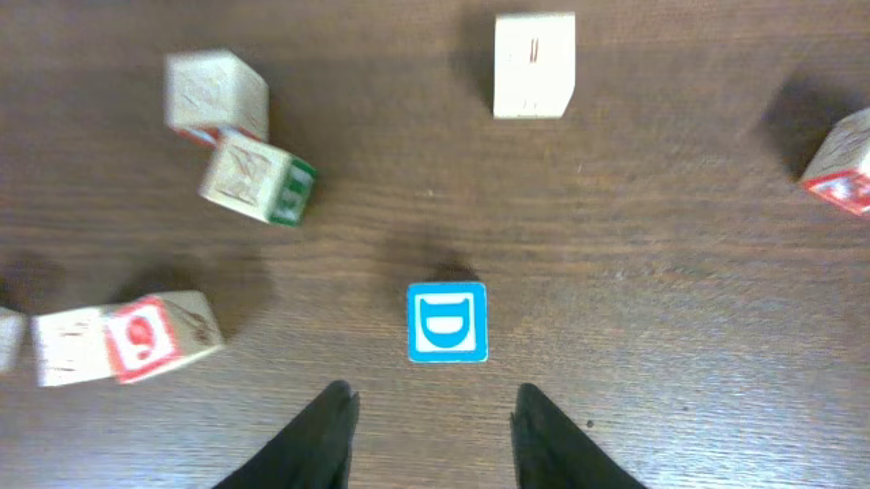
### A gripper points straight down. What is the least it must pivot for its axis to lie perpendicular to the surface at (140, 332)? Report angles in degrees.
2

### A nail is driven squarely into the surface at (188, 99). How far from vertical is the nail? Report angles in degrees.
2

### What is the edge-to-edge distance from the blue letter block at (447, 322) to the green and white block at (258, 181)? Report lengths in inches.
2.5

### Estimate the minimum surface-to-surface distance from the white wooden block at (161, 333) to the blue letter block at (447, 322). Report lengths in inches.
3.7

